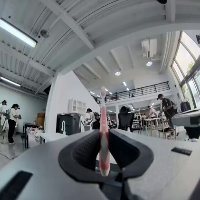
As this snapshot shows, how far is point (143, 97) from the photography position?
5.930 m

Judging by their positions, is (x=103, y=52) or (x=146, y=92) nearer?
(x=103, y=52)

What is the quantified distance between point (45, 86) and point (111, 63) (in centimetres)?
600.0

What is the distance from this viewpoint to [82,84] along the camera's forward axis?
4.370 meters

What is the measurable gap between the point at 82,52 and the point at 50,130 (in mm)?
2229

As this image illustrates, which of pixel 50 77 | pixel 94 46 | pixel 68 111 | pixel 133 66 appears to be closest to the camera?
pixel 94 46

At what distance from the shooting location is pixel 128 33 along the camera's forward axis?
1018mm

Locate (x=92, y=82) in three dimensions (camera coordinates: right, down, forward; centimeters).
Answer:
(-89.7, -212.4, 870.2)

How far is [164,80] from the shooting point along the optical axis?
520.6 cm

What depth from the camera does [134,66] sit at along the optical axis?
255.95 inches

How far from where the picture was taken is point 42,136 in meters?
1.193

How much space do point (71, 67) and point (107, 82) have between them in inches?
248.54

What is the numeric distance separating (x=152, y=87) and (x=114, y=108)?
4.351 metres

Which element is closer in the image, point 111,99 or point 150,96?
point 150,96

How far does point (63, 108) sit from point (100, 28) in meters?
3.109

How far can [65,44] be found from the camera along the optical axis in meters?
1.423

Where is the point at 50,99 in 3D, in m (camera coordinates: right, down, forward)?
(-1.476, 0.003, 1.899)

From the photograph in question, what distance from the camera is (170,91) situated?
474.6cm

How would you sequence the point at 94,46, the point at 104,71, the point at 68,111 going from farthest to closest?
the point at 104,71 > the point at 68,111 > the point at 94,46

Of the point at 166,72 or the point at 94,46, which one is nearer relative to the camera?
the point at 94,46

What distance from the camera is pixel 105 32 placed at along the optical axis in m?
1.175

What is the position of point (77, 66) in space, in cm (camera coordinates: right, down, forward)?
(-67.2, -96.0, 191.3)

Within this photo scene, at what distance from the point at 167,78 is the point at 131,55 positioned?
4.157 m
